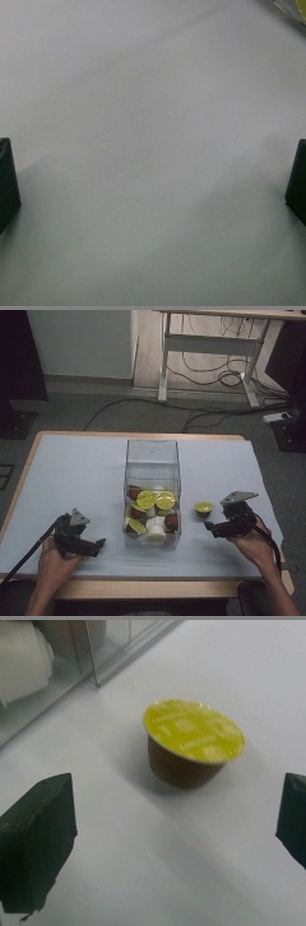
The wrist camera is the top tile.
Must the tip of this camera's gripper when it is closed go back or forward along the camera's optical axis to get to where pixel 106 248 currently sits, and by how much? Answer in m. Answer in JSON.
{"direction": "back", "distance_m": 0.022}

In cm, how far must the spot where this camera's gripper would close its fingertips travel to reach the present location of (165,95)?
3.2

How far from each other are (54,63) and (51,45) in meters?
0.010

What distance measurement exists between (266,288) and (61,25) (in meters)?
0.136

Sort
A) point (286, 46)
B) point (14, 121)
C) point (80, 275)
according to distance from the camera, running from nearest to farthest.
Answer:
point (80, 275)
point (14, 121)
point (286, 46)

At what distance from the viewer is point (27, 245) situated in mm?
90

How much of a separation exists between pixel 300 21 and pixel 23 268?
15.5cm

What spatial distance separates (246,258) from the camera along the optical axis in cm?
9.3

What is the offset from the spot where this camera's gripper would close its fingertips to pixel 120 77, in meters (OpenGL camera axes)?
(-0.016, 0.040, -0.005)

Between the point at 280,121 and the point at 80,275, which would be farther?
the point at 280,121

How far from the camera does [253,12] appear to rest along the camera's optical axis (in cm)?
13.8

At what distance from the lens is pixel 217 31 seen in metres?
0.132

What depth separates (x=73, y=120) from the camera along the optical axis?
10.9 cm

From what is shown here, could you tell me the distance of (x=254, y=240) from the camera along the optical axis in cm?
9.5

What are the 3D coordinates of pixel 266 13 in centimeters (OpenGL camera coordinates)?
(5.5, 6.8, -13.8)

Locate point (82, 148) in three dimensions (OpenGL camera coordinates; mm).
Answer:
(-27, 2, -105)

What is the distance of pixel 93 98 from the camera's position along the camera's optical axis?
0.114 m

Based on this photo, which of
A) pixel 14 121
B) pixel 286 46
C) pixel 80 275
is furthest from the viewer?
pixel 286 46

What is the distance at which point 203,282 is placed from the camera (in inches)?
3.51

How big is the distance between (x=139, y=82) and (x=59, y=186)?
0.179 ft

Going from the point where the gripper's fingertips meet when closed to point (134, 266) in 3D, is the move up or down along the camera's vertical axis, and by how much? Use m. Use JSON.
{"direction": "down", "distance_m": 0.029}

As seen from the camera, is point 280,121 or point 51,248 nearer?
point 51,248

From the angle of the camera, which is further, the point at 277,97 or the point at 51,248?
the point at 277,97

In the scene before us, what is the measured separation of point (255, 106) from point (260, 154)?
0.071 feet

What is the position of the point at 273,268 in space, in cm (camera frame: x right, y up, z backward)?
(3.9, -3.8, -9.2)

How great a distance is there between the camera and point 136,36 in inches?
5.03

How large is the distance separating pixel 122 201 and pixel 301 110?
3.21 inches
